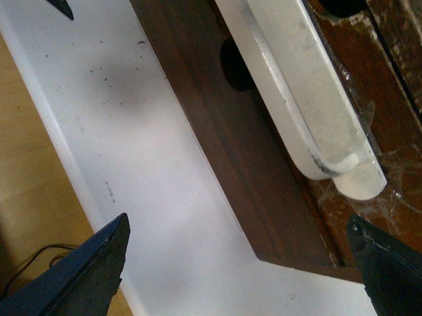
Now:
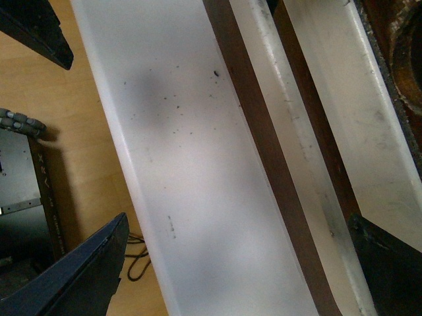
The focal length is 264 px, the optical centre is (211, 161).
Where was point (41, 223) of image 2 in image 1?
out of view
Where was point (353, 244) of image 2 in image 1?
on the gripper
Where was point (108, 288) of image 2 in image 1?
on the gripper
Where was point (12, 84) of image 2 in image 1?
out of view
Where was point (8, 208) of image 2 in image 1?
out of view
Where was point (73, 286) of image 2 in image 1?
on the gripper
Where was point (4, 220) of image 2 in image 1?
out of view
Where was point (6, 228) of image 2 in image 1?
out of view
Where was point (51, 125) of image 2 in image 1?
out of view
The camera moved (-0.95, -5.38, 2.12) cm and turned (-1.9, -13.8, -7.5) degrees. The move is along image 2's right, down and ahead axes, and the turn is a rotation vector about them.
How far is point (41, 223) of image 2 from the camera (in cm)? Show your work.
Match in image 1: out of view, so can't triangulate
Depth by eye ≈ 75.7 cm
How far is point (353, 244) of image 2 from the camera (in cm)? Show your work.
Match in image 1: it moves with the camera, so can't triangulate
Depth by eye ≈ 9.2 cm
